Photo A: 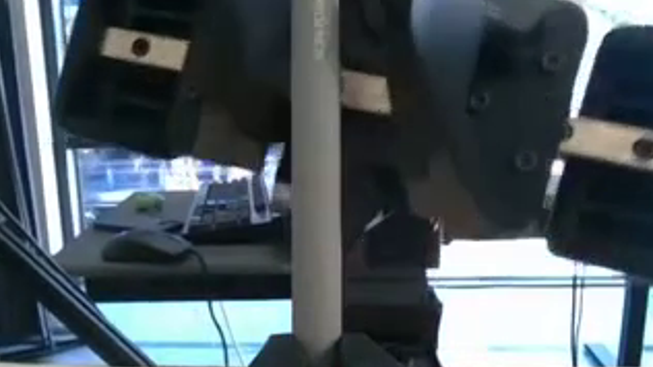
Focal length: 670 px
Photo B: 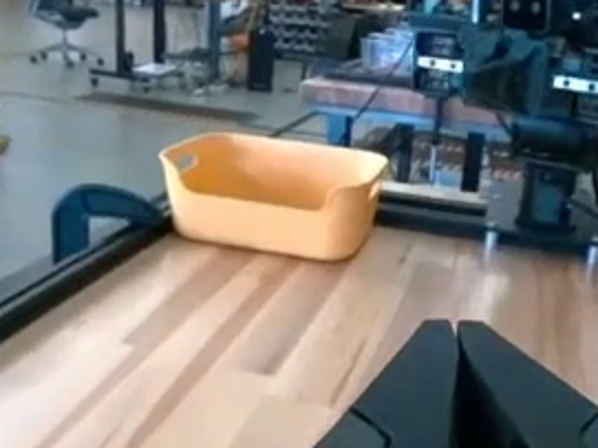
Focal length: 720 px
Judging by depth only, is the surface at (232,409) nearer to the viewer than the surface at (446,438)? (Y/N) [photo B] N
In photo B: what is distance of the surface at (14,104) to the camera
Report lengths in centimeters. The distance from the camera to the surface at (14,104) is 504.3 centimeters.
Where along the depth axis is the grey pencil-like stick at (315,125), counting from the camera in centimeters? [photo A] In camera coordinates, the grey pencil-like stick at (315,125) has a depth of 11.1 centimeters.
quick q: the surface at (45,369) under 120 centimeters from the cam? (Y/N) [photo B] Y
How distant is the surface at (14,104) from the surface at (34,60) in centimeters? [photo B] The segment joining the surface at (34,60) and the surface at (14,104) has a length of 41.1 centimeters.
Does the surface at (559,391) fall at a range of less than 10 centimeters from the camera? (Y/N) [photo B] Y
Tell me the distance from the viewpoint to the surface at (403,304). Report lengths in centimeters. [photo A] The z-distance from the camera to the surface at (403,304) is 52.4 centimeters.
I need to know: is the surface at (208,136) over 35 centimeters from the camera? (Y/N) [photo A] N
